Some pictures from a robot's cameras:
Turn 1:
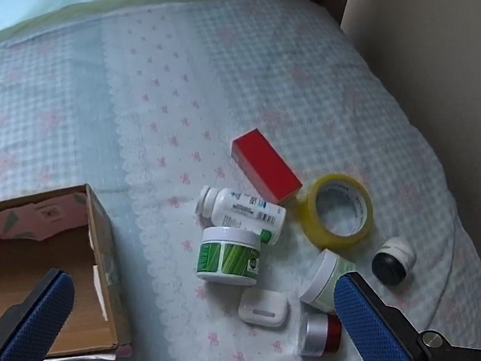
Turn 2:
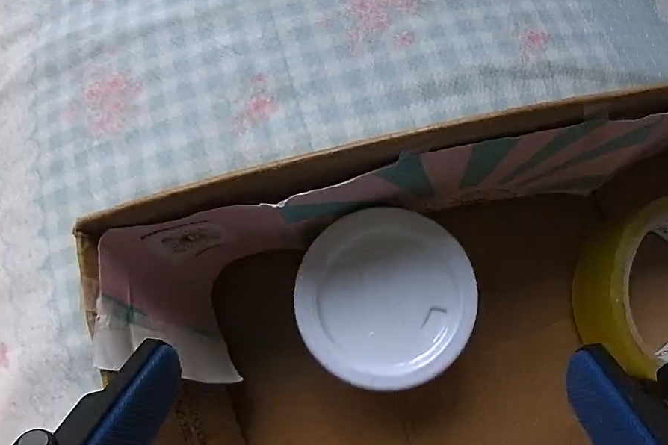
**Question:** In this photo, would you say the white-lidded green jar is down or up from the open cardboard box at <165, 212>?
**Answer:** down

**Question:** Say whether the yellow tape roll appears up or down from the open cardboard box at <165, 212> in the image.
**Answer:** down

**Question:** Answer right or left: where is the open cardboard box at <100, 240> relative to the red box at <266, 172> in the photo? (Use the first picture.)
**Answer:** left

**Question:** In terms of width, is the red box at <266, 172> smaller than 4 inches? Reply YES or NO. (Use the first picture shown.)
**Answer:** YES

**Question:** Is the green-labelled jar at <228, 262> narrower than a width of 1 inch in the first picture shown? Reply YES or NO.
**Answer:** NO

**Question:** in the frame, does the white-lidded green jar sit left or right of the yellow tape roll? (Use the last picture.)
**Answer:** left

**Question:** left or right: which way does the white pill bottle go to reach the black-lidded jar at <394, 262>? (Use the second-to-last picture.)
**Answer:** right

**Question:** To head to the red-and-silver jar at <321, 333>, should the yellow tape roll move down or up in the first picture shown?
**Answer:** down

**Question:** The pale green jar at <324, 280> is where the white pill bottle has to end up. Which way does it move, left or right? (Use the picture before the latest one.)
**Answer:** right

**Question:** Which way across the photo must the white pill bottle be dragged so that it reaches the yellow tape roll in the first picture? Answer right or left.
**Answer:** right

